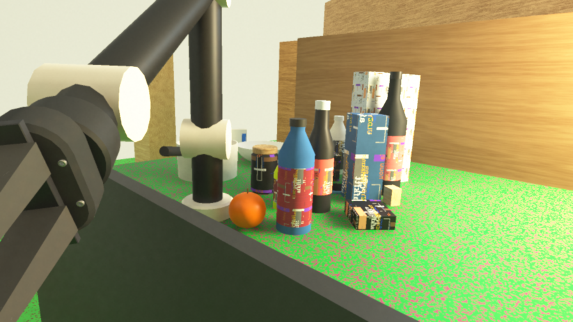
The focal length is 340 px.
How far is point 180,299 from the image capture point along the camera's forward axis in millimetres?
331

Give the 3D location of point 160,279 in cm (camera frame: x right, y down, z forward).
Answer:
(-13.4, 12.6, 35.7)

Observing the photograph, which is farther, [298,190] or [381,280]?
[298,190]

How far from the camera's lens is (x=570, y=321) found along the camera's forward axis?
0.392m

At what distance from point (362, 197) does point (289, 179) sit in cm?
25.8

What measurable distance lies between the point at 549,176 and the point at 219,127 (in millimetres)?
964

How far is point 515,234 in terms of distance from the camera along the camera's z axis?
2.070 ft

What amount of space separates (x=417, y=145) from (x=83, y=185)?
1.176 m

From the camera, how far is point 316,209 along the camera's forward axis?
700mm

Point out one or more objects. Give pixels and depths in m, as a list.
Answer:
- jar (263, 168): 0.791 m
- block (392, 195): 0.757 m
- box (364, 156): 0.742 m

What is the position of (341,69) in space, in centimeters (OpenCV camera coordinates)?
(23.2, -38.2, 140.6)

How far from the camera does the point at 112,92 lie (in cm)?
30.5

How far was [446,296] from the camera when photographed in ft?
1.415

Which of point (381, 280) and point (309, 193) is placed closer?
point (381, 280)

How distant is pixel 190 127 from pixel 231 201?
153mm

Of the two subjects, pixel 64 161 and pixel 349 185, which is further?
pixel 349 185

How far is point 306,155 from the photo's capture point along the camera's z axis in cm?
56.8

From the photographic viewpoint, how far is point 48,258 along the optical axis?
0.667ft
